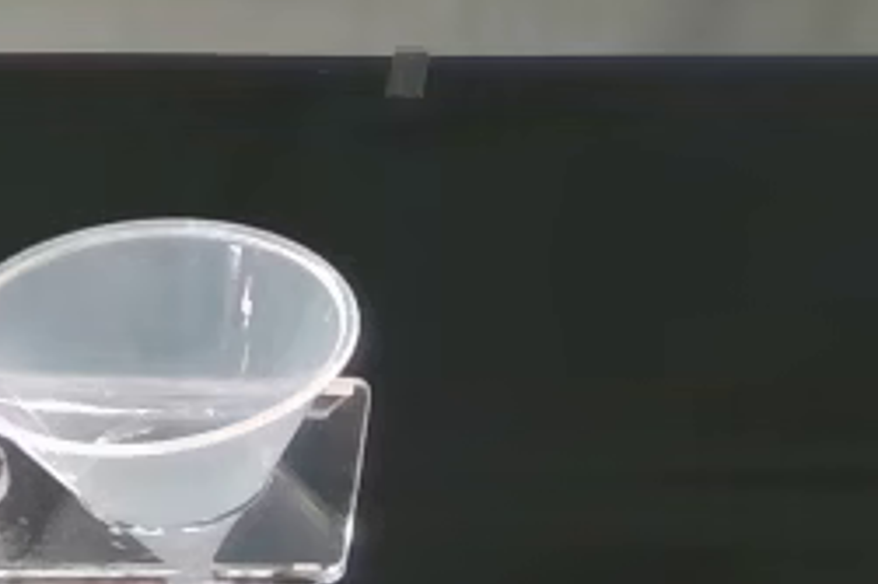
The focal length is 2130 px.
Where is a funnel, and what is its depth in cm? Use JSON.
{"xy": [148, 354], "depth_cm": 51.1}
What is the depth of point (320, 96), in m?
1.01
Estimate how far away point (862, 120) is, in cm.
100.1
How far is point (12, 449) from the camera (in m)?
0.50
